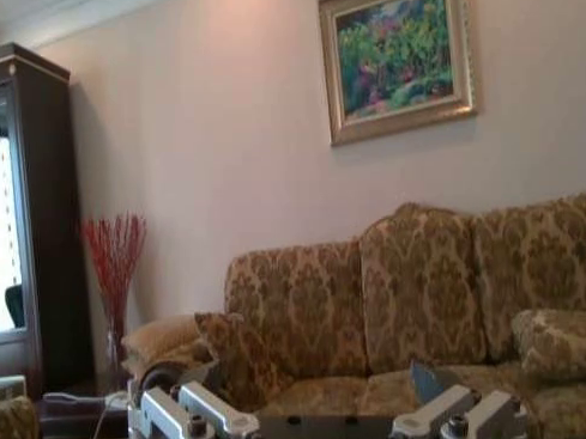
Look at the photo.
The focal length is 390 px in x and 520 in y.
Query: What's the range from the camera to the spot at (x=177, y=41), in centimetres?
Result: ~261.2 centimetres
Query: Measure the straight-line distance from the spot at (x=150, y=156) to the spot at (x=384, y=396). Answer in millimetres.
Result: ~1940 millimetres
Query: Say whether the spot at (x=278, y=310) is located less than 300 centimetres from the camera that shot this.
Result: yes
